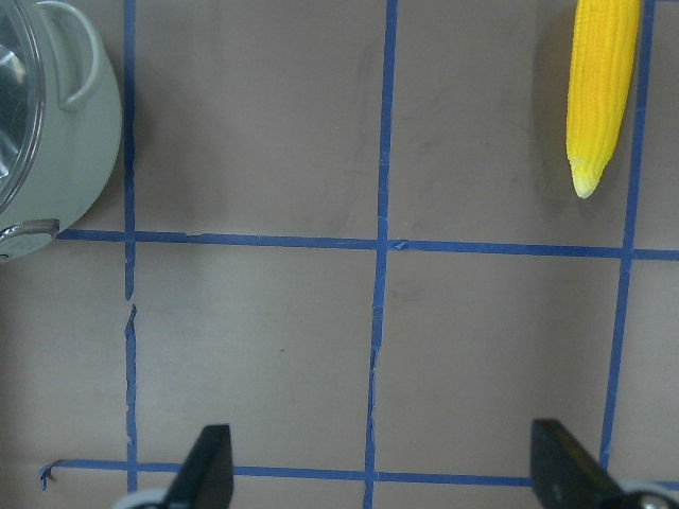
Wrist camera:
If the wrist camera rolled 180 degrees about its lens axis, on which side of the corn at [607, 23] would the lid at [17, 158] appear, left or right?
Right

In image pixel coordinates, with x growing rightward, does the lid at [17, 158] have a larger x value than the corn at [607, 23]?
No

